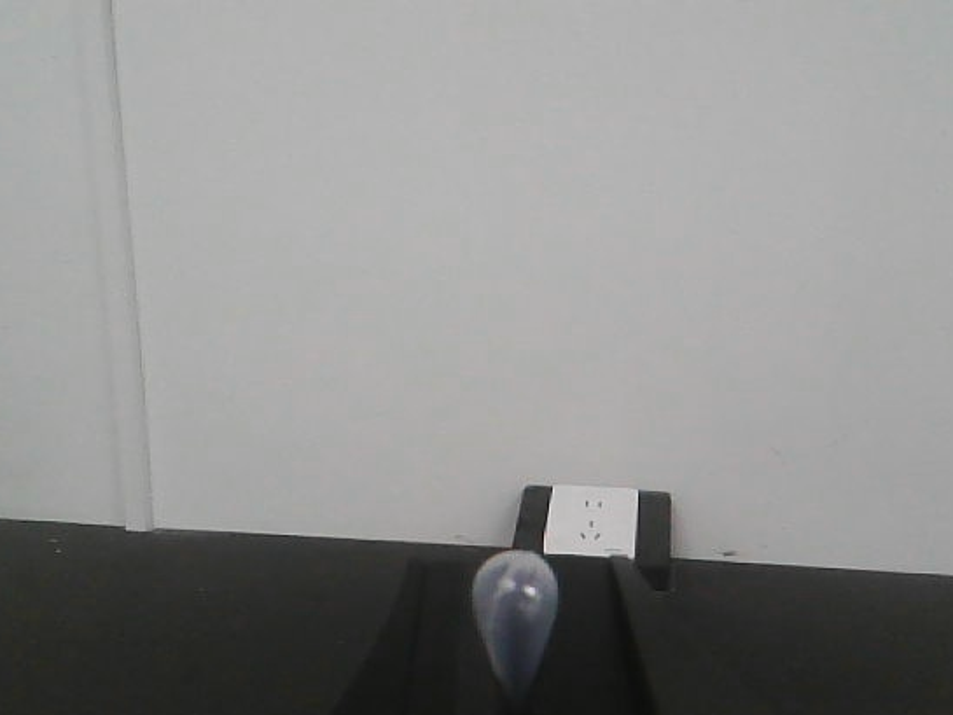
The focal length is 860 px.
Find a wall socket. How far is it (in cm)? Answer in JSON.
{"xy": [591, 520], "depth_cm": 82.9}
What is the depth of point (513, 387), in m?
0.870
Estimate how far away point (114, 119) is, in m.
0.895
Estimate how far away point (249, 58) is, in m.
0.861
